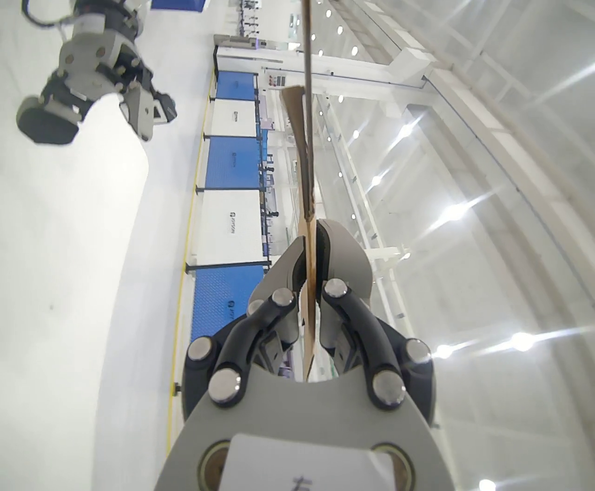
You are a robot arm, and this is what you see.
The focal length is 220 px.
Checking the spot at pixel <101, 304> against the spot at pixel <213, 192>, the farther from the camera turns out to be the spot at pixel <213, 192>.
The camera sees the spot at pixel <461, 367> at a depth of 11.4 feet.
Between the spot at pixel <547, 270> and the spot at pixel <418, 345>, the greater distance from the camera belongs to the spot at pixel <547, 270>.
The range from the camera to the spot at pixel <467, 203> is 11.3 feet.
